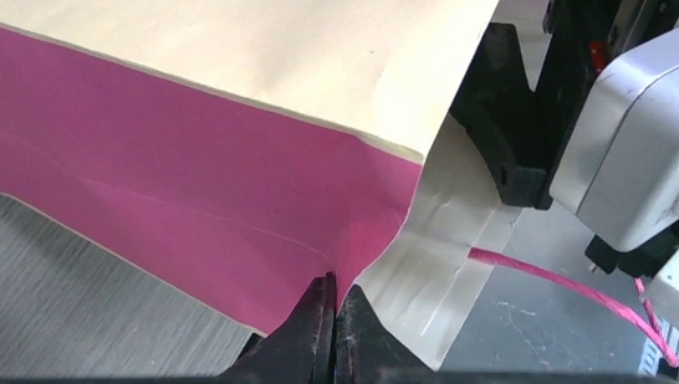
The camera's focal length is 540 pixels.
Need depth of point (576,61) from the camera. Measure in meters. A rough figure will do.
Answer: 0.17m
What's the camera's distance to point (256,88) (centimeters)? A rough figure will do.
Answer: 10cm
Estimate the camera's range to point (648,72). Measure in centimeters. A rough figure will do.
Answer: 11cm
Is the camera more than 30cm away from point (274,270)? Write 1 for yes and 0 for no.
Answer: 0
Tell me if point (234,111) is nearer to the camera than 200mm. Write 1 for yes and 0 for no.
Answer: 1
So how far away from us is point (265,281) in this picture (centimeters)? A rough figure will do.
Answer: 15cm
